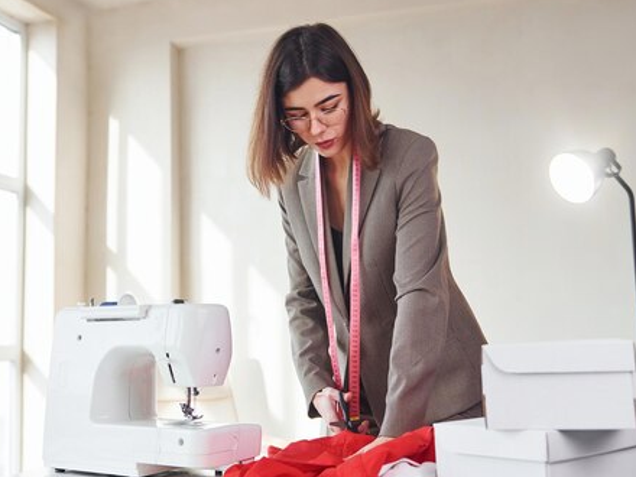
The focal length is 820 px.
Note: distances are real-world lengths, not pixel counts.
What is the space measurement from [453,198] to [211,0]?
65.9 inches

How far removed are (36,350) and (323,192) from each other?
2.78m

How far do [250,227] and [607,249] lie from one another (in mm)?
1755

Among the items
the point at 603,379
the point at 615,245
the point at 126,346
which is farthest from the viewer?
the point at 615,245

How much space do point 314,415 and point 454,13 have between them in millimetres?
2825

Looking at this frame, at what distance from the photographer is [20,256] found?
421cm

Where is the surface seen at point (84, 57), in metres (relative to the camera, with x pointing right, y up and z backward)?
(-1.30, 1.01, -4.56)

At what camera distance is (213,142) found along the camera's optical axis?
444cm

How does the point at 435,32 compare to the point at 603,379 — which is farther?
the point at 435,32

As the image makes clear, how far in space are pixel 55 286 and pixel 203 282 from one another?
76 cm

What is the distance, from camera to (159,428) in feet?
5.03

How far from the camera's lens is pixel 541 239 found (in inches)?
154

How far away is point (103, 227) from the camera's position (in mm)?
4447

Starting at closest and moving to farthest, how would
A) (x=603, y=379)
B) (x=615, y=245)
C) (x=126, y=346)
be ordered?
(x=603, y=379)
(x=126, y=346)
(x=615, y=245)

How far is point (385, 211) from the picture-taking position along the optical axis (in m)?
1.73

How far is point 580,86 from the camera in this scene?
3.93 metres

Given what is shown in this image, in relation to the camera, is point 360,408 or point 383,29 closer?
point 360,408

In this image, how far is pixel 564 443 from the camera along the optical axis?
1.12 m

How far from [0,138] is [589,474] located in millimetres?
3697

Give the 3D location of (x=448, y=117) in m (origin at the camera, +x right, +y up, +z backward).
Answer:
(0.64, 0.59, -4.08)

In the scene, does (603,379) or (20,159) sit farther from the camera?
(20,159)

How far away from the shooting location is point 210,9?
4405 mm

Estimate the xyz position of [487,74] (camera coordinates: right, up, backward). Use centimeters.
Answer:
(82, 79, -404)
